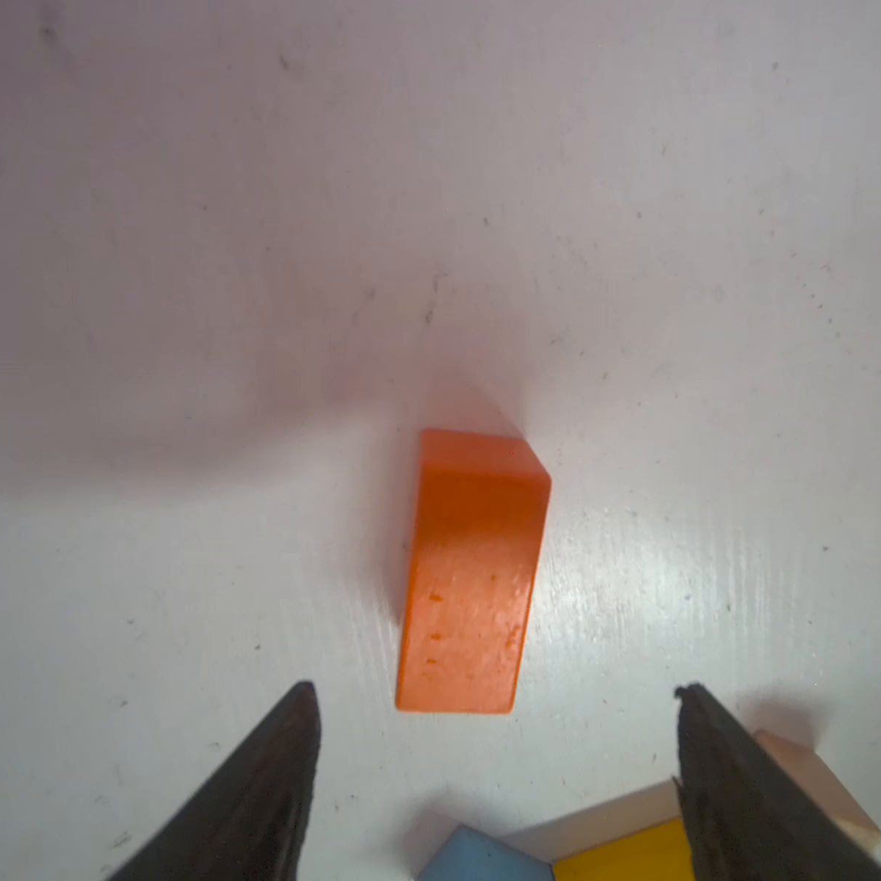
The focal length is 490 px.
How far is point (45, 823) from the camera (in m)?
0.147
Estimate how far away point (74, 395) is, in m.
0.119
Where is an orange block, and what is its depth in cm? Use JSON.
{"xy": [472, 578], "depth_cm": 11.6}
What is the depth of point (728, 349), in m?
0.137
